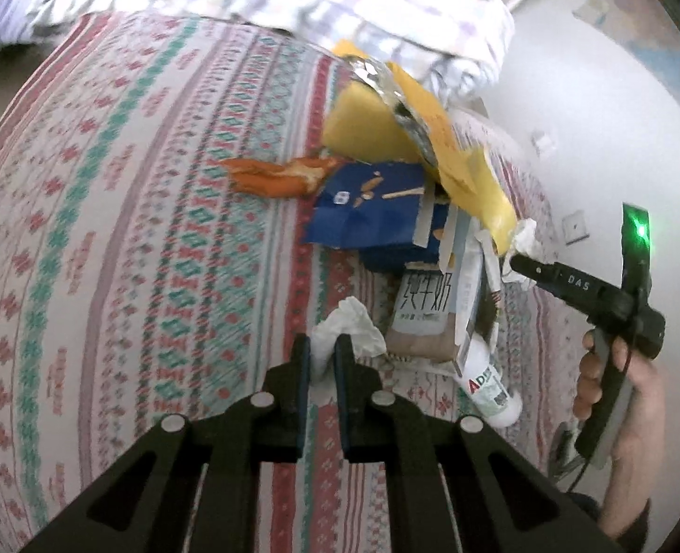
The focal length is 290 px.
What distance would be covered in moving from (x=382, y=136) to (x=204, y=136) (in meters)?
0.134

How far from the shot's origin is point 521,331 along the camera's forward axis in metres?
0.276

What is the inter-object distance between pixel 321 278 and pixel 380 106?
0.432 feet

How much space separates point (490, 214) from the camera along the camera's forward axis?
0.214 meters

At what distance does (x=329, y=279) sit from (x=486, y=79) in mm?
266

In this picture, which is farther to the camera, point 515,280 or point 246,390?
point 515,280

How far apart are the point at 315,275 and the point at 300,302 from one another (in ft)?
0.069

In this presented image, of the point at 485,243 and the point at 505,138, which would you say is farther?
the point at 505,138

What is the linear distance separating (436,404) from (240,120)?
0.266 meters

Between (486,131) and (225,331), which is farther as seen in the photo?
(486,131)

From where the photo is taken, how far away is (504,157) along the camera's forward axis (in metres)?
0.398

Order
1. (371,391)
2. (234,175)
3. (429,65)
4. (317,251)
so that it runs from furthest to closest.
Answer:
(429,65) > (317,251) > (234,175) > (371,391)

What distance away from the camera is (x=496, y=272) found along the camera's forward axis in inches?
7.17

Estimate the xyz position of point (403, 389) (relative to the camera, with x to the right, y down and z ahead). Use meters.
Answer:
(0.045, 0.078, 0.187)

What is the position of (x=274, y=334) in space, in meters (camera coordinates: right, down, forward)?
(-0.037, 0.033, 0.159)

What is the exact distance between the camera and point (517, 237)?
248 millimetres

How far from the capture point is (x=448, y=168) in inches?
6.26

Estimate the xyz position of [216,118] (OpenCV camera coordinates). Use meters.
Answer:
(-0.093, -0.121, 0.182)

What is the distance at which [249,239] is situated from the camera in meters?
0.170

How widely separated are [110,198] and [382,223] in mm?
169

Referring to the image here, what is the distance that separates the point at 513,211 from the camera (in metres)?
0.206

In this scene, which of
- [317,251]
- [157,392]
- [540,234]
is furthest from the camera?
[540,234]

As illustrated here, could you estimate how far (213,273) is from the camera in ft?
0.501
